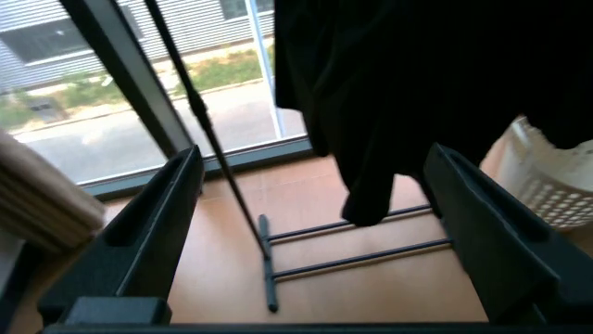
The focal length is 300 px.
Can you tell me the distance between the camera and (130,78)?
0.760 metres

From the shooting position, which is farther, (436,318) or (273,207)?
(273,207)

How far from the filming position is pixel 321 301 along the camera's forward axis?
114.2 centimetres

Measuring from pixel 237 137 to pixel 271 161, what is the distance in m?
0.238

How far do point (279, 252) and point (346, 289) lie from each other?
0.331 meters

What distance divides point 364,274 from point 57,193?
1.142 meters

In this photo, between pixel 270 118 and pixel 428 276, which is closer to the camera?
pixel 428 276

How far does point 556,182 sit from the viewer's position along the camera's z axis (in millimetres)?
840

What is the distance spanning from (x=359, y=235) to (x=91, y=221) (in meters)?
1.105

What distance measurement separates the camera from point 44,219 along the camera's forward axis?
1093 mm

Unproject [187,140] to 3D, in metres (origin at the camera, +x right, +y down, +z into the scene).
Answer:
(-0.405, -0.104, 1.150)

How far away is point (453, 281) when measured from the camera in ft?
3.577

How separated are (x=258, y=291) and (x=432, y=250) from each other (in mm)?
720

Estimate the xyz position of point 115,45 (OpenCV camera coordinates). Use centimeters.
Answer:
(-41.8, -28.5, 69.9)

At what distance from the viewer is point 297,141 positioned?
68.93 inches

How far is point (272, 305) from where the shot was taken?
1.159 meters

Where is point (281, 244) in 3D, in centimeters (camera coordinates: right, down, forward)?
(-5.7, 34.1, 134.5)

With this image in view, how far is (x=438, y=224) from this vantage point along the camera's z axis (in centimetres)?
125.0

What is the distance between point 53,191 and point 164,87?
52.1 centimetres

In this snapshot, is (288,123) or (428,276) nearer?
(428,276)

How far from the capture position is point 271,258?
1311 millimetres
